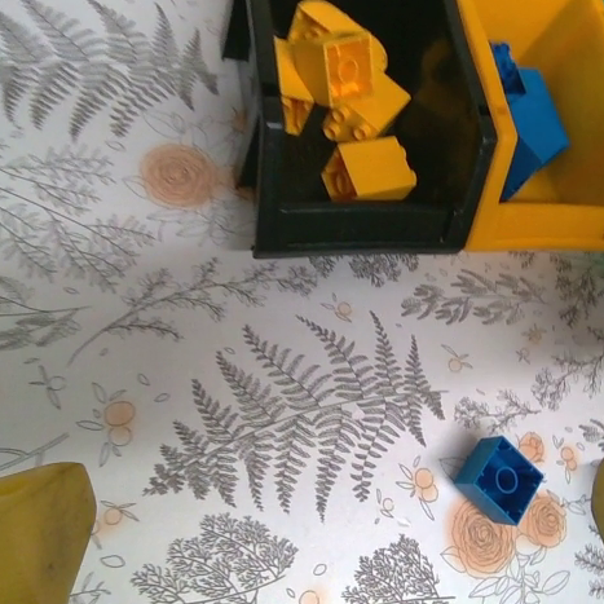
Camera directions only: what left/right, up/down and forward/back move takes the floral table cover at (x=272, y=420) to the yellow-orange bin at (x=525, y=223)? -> right: 14.1 cm / up: 10.4 cm / forward: 4.1 cm
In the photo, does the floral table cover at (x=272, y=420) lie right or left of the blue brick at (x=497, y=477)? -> left
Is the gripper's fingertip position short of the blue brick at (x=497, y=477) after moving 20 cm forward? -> nope
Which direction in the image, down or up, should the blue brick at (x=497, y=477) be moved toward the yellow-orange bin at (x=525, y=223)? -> up
